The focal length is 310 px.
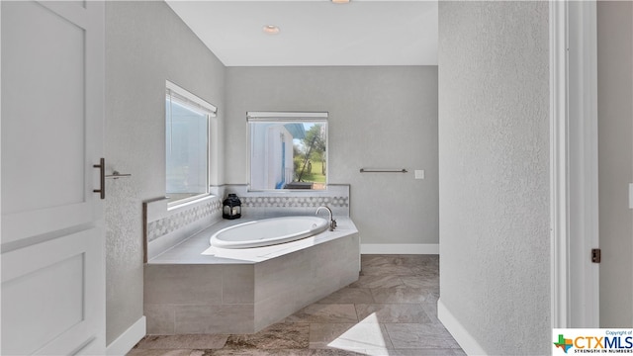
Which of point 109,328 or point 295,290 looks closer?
point 109,328

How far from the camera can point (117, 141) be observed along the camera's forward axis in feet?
5.98

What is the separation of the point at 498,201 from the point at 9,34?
196 centimetres

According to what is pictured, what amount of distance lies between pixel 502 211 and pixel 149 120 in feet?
7.32

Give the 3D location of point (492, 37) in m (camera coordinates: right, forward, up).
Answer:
(0.87, 1.55, 0.70)

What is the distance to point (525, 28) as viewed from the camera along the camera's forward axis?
1.30 meters

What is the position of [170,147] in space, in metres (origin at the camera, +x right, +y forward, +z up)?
(-1.27, 2.73, 0.26)

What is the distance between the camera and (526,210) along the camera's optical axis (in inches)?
51.2

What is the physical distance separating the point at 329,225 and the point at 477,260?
1.66m

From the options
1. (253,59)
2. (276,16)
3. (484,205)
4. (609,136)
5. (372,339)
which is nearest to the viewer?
(609,136)

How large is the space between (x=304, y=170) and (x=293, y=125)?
596 mm

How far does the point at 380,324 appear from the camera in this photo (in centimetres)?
221

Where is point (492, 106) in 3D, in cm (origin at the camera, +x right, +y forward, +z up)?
(87, 155, 36)

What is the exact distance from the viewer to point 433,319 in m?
2.27

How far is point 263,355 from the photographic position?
6.07 ft

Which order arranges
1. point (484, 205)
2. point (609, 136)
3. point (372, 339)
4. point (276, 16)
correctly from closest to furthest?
point (609, 136), point (484, 205), point (372, 339), point (276, 16)

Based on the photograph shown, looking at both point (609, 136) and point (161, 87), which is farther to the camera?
point (161, 87)

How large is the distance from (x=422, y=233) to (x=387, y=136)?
1308 millimetres

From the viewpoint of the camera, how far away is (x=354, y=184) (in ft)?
13.0

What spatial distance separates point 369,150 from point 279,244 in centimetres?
192

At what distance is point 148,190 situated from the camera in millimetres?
2166

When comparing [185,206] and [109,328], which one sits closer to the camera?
[109,328]

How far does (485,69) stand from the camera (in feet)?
5.30
